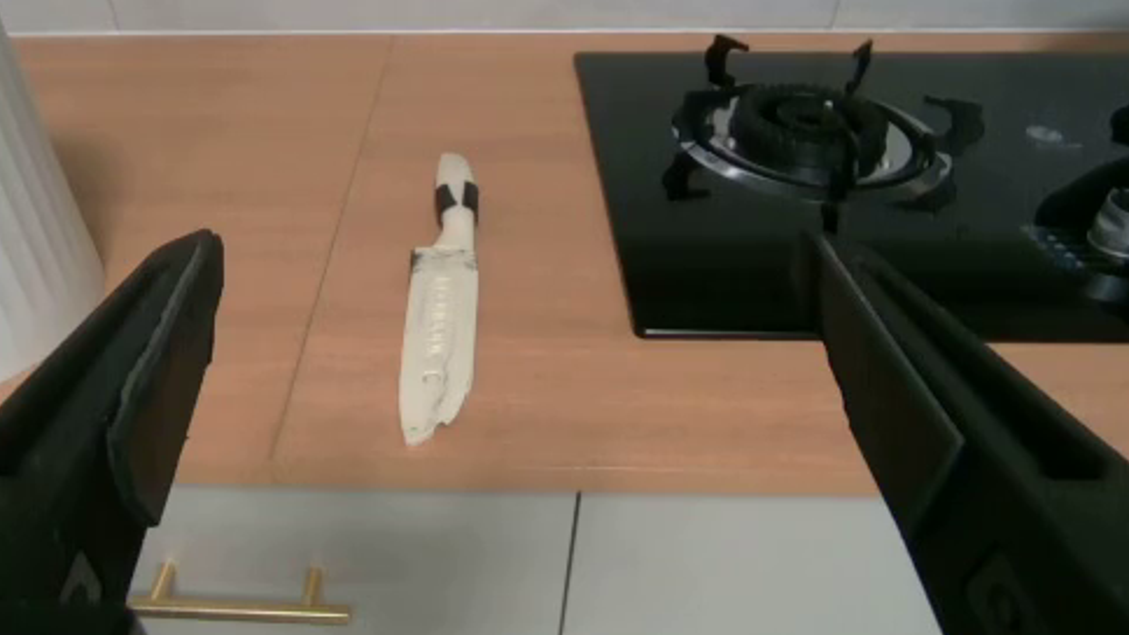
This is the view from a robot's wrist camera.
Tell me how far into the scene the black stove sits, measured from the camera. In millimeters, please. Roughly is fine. 562
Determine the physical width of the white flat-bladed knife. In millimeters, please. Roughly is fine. 38
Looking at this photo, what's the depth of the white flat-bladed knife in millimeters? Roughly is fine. 390
